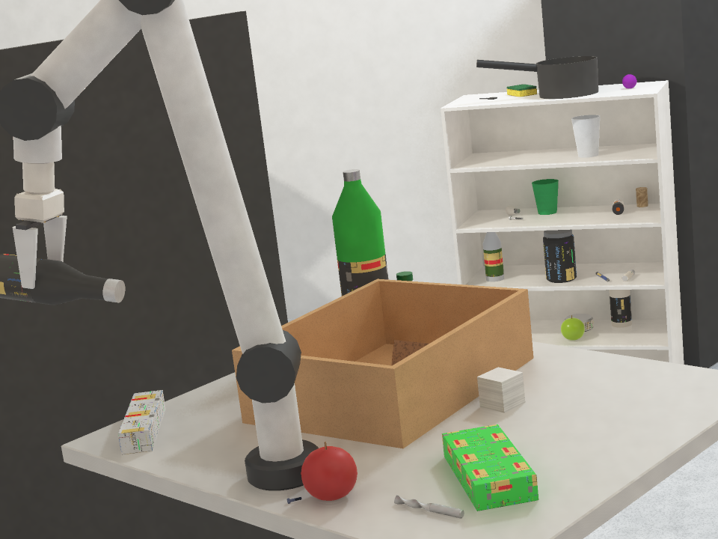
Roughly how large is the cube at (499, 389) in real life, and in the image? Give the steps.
Real size ≈ 6.7 cm
Endpoints: (479, 391), (523, 388)
Size in the image = √((523 − 479)² + (391 − 388)²) = 44 px
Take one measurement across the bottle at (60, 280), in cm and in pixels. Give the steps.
Real size ≈ 5.5 cm
Endpoints: (58, 304), (63, 262)
Size in the image = √((63 − 58)² + (304 − 262)²) = 42 px
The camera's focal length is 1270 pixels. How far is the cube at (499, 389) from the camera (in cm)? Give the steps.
Depth = focal length × real size ÷ size in the image = 1270 × 6.7 ÷ 44 = 193.4 cm
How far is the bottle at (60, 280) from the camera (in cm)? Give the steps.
Depth = focal length × real size ÷ size in the image = 1270 × 5.5 ÷ 42 = 166.3 cm
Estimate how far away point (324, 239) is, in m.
4.824
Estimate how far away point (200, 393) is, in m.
2.143
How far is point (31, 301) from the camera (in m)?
1.701
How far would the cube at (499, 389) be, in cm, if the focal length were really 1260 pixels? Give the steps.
Depth = focal length × real size ÷ size in the image = 1260 × 6.7 ÷ 44 = 191.9 cm
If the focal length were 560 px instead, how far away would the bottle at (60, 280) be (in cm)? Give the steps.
Depth = focal length × real size ÷ size in the image = 560 × 5.5 ÷ 42 = 73.3 cm
